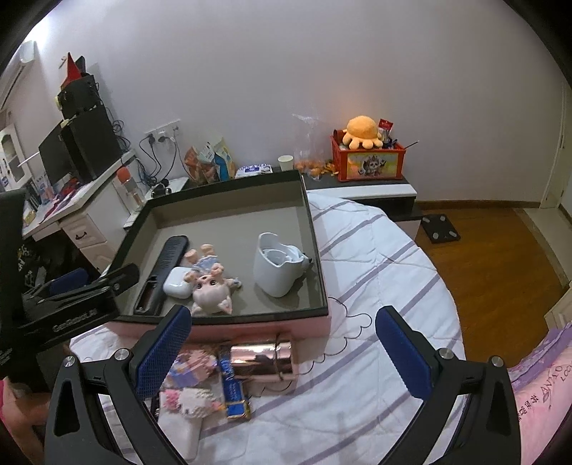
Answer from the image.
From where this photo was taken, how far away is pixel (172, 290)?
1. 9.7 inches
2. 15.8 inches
1
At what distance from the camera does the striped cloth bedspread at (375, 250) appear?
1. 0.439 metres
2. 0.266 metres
2
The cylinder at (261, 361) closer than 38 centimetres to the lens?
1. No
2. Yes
2
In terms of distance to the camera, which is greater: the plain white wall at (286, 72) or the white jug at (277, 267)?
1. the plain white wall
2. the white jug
1
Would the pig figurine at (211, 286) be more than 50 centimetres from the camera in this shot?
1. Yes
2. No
2
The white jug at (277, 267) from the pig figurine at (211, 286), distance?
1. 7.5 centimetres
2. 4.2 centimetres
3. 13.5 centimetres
1
